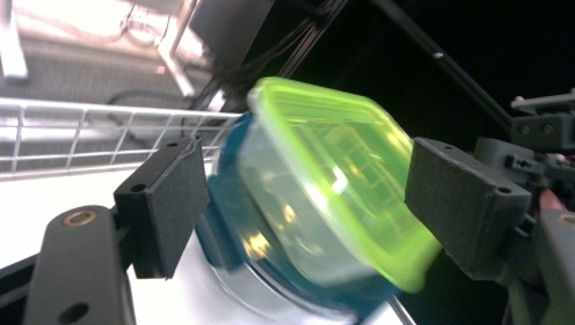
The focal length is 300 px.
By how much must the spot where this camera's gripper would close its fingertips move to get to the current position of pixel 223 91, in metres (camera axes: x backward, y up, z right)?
(-1.609, 0.412, -0.381)

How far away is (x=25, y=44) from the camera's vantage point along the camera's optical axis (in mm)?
1120

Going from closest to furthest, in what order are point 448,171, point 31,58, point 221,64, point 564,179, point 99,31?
point 448,171 → point 564,179 → point 31,58 → point 99,31 → point 221,64

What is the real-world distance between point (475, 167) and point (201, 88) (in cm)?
172.0

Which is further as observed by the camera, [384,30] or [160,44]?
[160,44]

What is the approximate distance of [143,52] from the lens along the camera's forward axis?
5.066 ft

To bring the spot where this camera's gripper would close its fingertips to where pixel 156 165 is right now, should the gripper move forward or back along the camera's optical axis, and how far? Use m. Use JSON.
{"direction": "back", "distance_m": 0.023}

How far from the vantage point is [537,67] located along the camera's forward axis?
92.8 centimetres

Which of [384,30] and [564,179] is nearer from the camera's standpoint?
[564,179]

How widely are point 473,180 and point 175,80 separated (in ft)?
5.532

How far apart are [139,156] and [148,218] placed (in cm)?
43.7

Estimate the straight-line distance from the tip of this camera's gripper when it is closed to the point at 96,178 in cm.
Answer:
39.4

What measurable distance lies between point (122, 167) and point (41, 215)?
0.124m

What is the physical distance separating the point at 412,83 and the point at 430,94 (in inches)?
3.37

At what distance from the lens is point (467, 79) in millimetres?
1054

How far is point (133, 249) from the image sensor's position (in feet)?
0.243

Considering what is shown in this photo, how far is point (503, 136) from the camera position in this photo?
990 mm

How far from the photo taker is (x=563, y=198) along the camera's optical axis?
219 millimetres

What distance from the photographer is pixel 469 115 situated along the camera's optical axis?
105.1cm

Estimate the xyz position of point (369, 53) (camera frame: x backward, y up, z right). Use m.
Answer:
(-1.282, 0.478, 0.357)

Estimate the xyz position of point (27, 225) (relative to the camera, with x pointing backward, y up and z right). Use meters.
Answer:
(-0.314, -0.068, -0.279)

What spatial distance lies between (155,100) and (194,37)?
73.2cm

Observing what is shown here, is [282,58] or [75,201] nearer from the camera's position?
[75,201]

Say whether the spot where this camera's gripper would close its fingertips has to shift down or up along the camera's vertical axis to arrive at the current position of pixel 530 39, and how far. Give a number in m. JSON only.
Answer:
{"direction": "up", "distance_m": 0.391}

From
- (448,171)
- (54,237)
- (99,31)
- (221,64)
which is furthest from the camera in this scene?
(221,64)

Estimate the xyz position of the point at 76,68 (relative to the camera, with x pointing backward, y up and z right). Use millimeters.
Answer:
(-1207, 391, -873)

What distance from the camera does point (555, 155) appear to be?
243 mm
